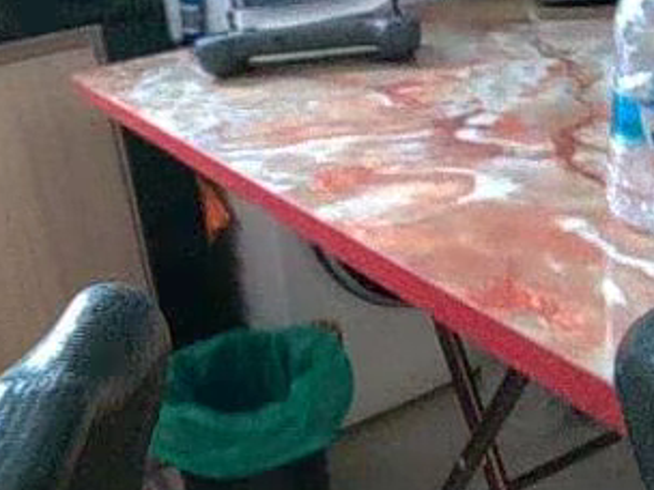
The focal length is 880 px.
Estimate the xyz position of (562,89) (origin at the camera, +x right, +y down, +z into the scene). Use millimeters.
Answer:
(180, -118, 676)

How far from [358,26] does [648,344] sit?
74.6 cm

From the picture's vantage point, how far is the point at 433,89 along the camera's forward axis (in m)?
0.720

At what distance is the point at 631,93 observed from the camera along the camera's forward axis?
0.401m

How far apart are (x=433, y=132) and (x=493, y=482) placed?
0.395 meters

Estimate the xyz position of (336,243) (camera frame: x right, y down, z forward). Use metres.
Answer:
(0.006, 0.000, 0.478)

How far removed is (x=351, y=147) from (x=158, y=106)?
0.252 meters

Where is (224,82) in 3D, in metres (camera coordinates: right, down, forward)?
(-0.094, -0.150, 0.829)

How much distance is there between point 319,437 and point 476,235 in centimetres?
81.0

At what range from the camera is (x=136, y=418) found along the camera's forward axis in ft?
0.314

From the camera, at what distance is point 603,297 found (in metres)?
0.368

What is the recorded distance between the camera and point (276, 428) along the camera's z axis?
46.22 inches

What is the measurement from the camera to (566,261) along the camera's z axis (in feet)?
1.330

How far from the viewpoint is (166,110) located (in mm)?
759

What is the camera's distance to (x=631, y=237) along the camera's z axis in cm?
42.1

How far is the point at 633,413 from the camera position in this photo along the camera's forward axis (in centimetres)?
10.3
